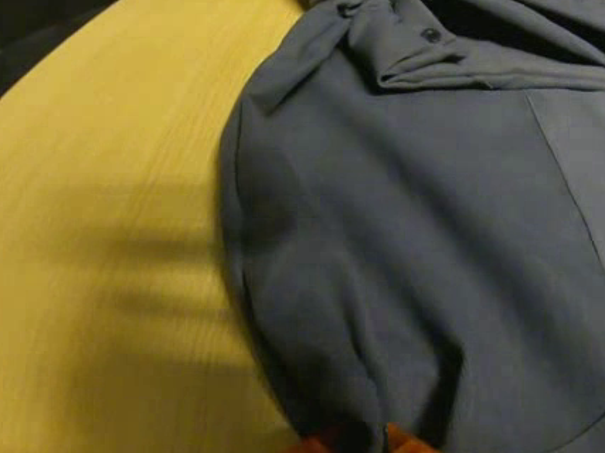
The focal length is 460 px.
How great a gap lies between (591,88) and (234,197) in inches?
9.94

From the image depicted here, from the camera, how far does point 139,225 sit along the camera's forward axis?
21.3 cm

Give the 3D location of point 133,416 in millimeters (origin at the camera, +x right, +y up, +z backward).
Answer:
(-66, -79, -149)

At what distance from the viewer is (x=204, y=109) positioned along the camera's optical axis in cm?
27.2

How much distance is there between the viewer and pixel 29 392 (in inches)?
6.16

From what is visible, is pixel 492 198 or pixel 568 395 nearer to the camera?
pixel 568 395

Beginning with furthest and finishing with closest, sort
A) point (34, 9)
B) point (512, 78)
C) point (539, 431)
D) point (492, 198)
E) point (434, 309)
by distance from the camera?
1. point (34, 9)
2. point (512, 78)
3. point (492, 198)
4. point (434, 309)
5. point (539, 431)

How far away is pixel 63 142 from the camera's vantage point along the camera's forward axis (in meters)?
0.27

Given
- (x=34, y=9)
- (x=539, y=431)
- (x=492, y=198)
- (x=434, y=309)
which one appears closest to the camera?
(x=539, y=431)

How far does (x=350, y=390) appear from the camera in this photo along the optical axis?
5.67 inches

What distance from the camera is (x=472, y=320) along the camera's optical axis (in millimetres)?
160

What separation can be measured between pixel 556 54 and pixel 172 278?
12.28 inches

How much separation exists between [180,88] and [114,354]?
0.682 feet

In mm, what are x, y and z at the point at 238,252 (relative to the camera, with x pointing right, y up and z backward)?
(-28, -13, -193)

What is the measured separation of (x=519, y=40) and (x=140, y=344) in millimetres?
335

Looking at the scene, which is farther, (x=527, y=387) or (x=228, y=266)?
(x=228, y=266)

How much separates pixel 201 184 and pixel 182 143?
0.139 ft

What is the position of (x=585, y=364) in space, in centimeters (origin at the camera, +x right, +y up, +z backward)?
(10.4, -5.8, -13.7)

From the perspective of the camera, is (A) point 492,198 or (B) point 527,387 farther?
(A) point 492,198

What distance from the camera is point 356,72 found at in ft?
0.91

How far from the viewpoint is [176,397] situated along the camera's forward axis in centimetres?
15.3

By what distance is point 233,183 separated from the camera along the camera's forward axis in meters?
0.22

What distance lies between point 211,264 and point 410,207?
93mm
